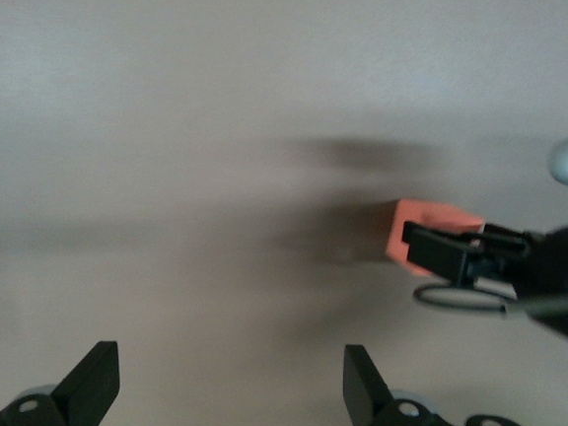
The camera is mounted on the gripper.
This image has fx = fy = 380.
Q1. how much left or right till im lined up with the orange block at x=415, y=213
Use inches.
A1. Just about 6.9 in to the right.

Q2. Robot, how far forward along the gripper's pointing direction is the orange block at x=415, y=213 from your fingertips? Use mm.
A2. Estimated 233 mm.

